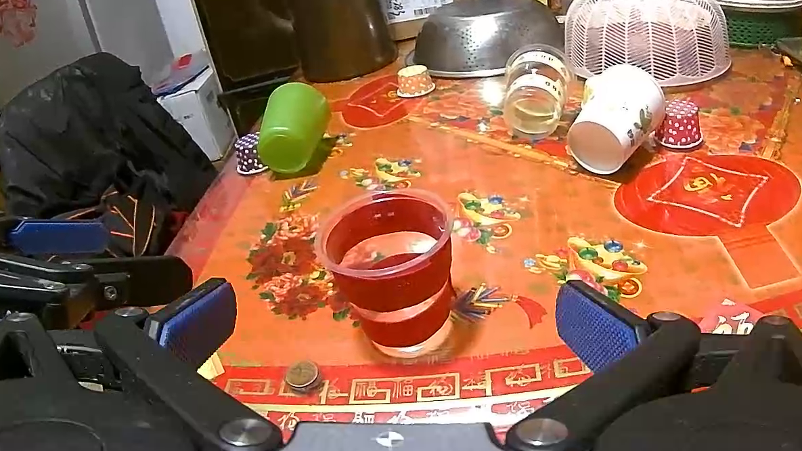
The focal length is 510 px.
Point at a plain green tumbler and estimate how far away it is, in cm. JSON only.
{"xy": [296, 116], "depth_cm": 50.0}
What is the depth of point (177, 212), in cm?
112.2
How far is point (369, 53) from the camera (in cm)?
76.5
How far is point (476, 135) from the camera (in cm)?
51.1
